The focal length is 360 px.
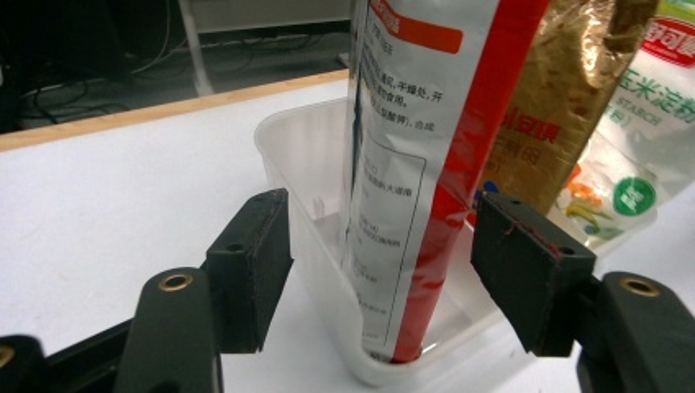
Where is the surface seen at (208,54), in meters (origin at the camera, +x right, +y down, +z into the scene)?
(-0.719, -0.737, 1.834)

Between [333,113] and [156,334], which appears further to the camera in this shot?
[333,113]

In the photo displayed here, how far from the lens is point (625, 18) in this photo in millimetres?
165

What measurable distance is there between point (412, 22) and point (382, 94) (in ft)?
0.06

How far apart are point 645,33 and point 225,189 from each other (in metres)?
0.28

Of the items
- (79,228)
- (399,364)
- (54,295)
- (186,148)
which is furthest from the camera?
(186,148)

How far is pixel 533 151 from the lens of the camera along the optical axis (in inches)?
7.56

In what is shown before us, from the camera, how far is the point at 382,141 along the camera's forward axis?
10.1 cm

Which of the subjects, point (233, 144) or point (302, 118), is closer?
point (302, 118)

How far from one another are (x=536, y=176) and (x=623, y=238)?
0.08 metres

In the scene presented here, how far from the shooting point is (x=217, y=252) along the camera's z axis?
0.07 meters

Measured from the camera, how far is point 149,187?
28.1 cm

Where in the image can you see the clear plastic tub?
(312, 246)

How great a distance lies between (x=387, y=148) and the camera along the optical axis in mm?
101

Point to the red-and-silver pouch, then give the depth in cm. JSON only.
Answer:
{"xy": [418, 189], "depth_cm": 10.6}

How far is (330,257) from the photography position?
0.14 metres

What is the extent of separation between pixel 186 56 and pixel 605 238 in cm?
200.9

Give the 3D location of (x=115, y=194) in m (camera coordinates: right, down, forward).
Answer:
(-0.180, -0.002, 0.274)

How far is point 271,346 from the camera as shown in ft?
0.67
